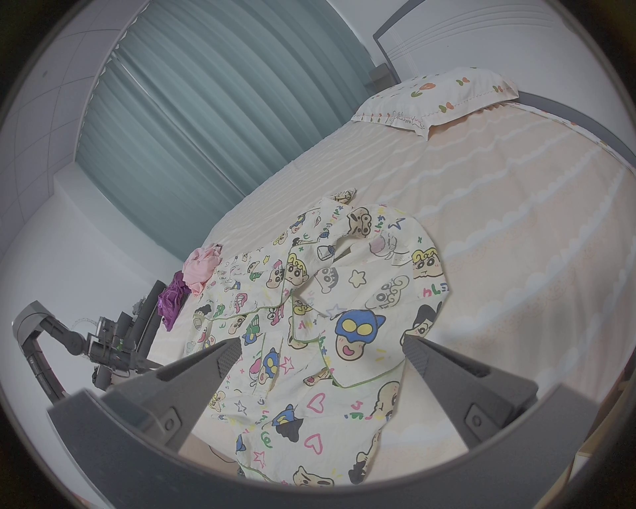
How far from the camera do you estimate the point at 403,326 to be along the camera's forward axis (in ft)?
0.438

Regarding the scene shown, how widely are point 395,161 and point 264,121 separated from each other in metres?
1.373

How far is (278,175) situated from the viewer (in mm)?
1062

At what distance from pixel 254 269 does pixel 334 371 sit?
0.315 meters

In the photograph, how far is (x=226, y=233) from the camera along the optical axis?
0.892 m

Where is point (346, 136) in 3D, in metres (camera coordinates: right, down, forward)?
(0.139, -0.558, 0.707)

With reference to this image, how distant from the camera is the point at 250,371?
0.211 m

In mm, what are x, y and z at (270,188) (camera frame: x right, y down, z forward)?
(-272, -383, 937)

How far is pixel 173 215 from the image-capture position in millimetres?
1677

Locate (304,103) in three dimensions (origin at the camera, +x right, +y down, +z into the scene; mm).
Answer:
(-100, -1210, 1097)

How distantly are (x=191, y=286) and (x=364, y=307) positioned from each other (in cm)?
67.2

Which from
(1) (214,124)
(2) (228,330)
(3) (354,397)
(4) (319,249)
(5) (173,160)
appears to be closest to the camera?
(3) (354,397)

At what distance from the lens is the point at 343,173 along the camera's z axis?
45.2cm

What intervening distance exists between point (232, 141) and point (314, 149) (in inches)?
34.51

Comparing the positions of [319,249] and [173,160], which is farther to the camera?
[173,160]

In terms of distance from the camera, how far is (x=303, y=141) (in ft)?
4.313

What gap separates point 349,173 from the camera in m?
0.426

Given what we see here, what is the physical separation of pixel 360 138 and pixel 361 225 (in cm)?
53.6

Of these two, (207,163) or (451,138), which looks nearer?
(451,138)

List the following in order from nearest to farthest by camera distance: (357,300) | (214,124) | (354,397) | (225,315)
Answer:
(354,397), (357,300), (225,315), (214,124)

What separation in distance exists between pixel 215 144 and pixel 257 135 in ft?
1.328

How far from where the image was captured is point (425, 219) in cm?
20.5

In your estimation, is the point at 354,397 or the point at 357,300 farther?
the point at 357,300
